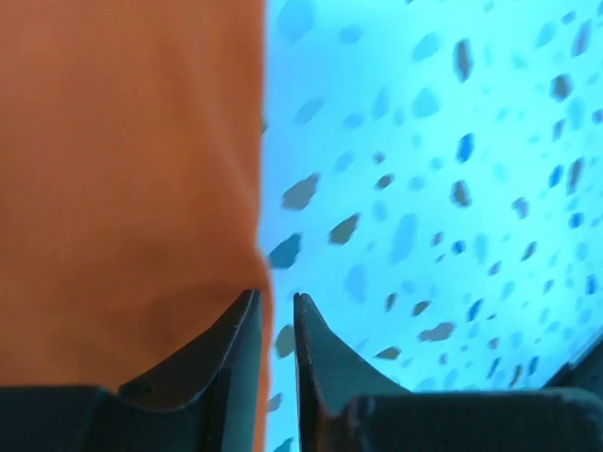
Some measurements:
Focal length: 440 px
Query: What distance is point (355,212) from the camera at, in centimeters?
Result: 20.7 centimeters
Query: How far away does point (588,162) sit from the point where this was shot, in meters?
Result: 0.316 meters
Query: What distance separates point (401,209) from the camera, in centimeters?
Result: 22.3 centimeters
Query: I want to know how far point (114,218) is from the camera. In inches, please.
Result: 5.5 inches
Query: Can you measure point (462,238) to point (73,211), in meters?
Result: 0.203 meters
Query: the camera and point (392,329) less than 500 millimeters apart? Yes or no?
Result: yes
